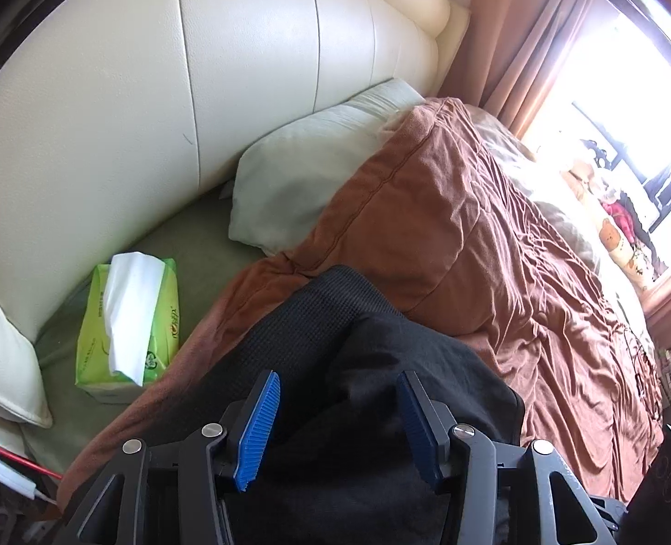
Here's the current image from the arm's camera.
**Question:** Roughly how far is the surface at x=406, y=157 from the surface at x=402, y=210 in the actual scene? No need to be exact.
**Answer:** 63 millimeters

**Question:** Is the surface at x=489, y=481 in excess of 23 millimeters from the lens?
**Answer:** Yes

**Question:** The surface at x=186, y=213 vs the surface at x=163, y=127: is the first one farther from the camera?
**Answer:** Yes

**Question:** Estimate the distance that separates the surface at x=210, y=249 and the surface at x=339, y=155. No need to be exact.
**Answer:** 190 millimeters

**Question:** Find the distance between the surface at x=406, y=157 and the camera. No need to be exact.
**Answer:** 292 millimeters

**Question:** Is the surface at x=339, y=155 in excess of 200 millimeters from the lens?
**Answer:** Yes

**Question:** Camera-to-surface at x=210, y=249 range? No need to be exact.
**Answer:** 324 millimeters

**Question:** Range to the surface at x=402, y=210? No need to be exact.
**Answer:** 294 millimeters

